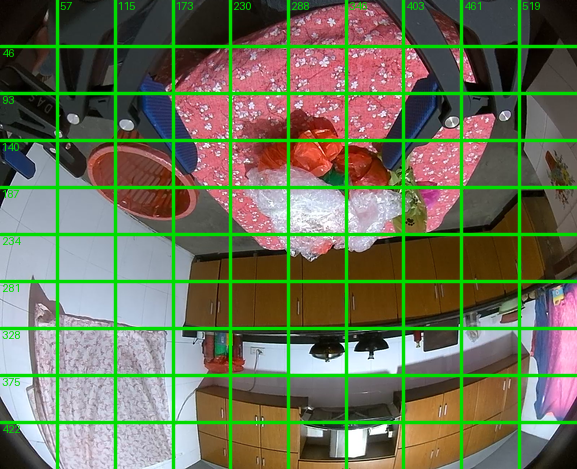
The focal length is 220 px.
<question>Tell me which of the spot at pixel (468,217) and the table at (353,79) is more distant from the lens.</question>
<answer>spot at pixel (468,217)</answer>
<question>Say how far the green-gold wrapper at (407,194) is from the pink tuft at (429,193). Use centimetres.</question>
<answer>7.8</answer>
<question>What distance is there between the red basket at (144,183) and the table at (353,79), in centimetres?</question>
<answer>55.8</answer>
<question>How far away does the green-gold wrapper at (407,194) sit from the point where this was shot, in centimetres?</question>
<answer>34.4</answer>
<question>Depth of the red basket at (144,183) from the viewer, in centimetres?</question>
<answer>50.4</answer>
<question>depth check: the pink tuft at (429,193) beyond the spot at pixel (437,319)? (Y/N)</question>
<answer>N.</answer>
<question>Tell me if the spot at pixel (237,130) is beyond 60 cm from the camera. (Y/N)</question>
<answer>N.</answer>
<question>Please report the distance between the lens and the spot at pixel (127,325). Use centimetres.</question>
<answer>121.9</answer>
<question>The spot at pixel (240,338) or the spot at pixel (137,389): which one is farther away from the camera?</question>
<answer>spot at pixel (240,338)</answer>
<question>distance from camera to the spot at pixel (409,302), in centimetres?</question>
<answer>148.8</answer>
